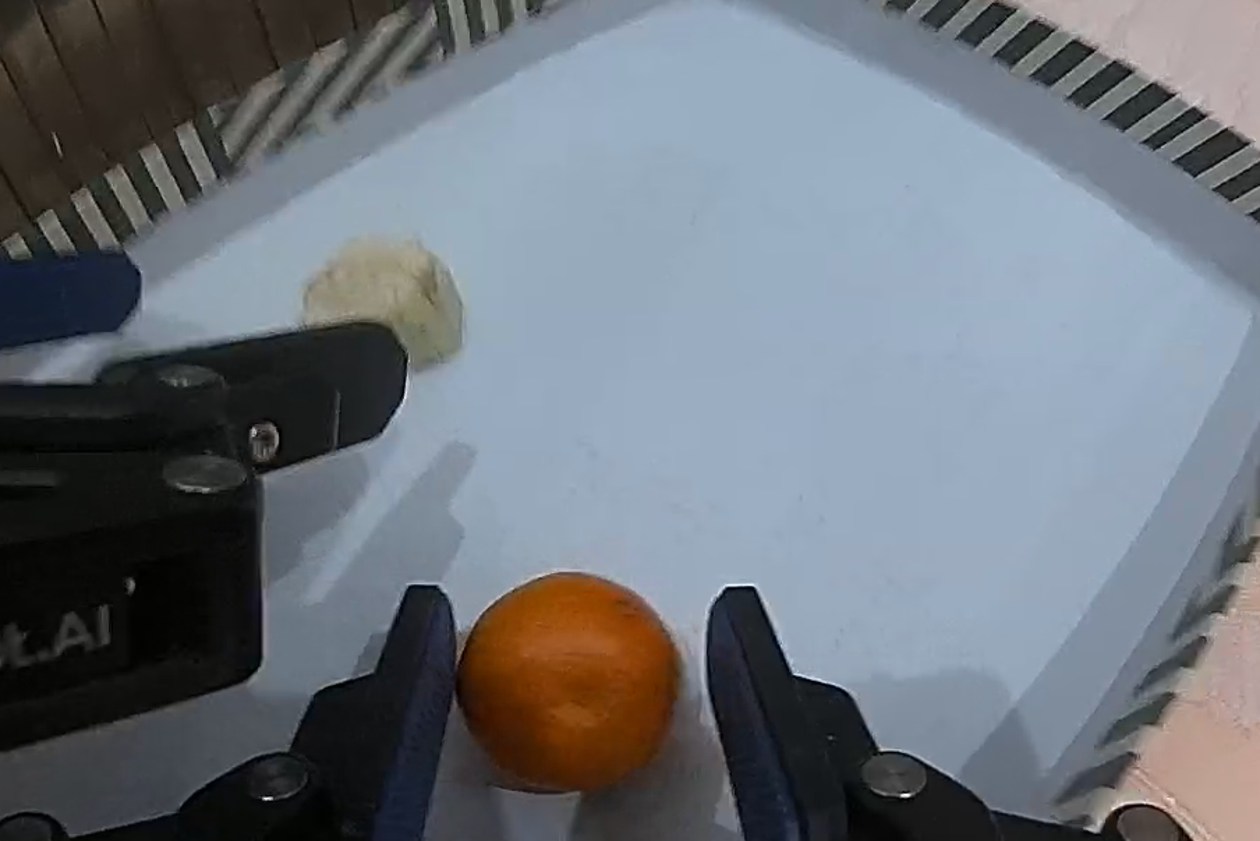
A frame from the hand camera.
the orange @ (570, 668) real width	3 centimeters.
